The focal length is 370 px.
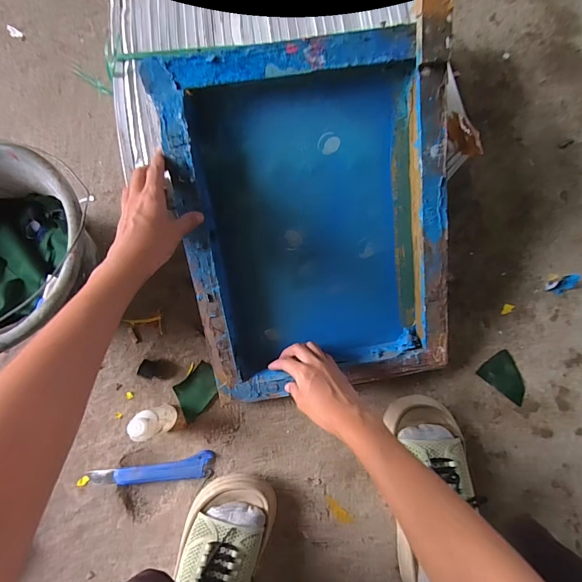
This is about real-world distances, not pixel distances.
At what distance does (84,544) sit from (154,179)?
1.576 feet

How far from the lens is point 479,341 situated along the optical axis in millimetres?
536

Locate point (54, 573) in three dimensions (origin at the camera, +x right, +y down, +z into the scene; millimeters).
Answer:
(-308, 367, 487)

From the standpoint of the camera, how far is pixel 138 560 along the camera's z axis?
1.619 feet

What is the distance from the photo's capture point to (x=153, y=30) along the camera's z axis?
480mm

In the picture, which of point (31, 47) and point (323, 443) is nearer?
point (323, 443)

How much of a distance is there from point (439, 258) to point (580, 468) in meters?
0.355

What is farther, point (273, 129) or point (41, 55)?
point (41, 55)

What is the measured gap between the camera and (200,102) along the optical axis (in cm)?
39.5

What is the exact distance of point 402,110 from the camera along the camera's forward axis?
16.80 inches

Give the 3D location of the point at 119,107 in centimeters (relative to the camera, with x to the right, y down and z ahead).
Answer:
(-21.0, -22.3, 45.8)

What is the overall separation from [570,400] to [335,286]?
14.57 inches

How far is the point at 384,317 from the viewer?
0.503 meters

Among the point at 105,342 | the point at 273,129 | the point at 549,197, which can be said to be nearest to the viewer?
the point at 105,342

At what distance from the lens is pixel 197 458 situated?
1.655ft

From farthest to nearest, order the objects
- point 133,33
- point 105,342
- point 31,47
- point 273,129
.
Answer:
point 31,47 > point 133,33 > point 273,129 > point 105,342

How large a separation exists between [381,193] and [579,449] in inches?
17.44

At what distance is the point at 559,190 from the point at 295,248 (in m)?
0.432

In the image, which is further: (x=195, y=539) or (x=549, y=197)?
(x=549, y=197)

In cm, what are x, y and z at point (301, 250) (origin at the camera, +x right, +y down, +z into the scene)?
(1.3, -5.0, 47.2)

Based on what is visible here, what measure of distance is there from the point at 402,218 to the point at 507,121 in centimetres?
28.9

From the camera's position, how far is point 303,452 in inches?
20.30

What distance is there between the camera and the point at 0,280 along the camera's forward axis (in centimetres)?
46.6
